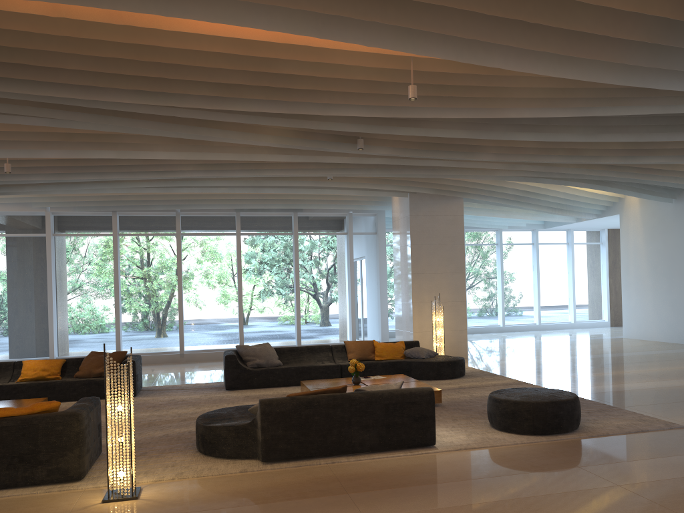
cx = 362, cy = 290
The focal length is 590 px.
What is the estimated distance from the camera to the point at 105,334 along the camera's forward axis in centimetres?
1359

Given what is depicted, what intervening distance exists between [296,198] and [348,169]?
12.3ft

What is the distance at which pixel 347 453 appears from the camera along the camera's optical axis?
17.9ft

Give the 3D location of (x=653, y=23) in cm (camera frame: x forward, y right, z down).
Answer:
(527, 259, -238)

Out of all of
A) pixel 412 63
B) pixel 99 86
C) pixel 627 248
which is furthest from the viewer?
pixel 627 248

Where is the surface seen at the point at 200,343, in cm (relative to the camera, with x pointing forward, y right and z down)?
(1411, -387, 126)

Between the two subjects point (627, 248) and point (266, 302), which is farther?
point (627, 248)

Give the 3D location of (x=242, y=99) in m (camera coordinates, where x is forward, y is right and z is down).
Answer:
(6.33, -1.28, -2.05)

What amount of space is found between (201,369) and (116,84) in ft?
25.2

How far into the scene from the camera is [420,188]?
12.0 metres

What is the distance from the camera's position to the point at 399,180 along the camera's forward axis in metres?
11.6

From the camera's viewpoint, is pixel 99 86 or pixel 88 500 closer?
pixel 88 500

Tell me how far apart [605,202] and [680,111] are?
33.8 ft

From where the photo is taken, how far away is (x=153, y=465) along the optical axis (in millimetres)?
5377

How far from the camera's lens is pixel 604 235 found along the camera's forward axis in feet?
69.3

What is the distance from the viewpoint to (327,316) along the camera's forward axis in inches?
586

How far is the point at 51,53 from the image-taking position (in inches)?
213

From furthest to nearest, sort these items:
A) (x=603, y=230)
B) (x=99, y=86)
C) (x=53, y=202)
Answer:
(x=603, y=230), (x=53, y=202), (x=99, y=86)

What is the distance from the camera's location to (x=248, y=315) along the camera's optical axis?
47.2ft

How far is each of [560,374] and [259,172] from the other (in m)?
6.16

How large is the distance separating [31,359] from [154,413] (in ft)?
23.4

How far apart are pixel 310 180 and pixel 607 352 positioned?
7.72 meters

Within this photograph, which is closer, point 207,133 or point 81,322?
point 207,133
